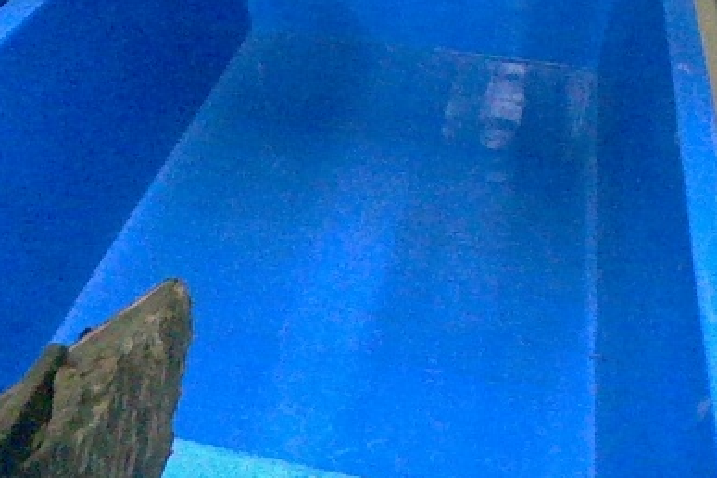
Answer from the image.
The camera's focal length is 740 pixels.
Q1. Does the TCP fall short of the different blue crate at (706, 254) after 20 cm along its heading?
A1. No.

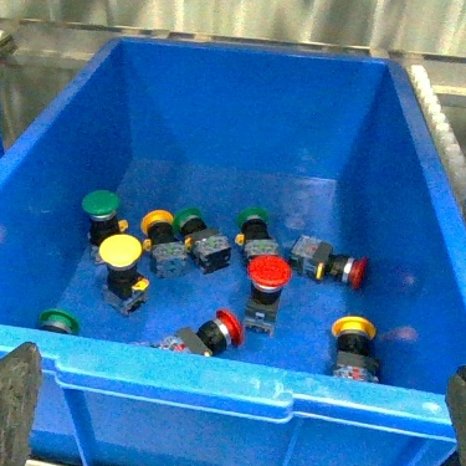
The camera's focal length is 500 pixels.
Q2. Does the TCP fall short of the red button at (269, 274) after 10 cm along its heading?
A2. Yes.

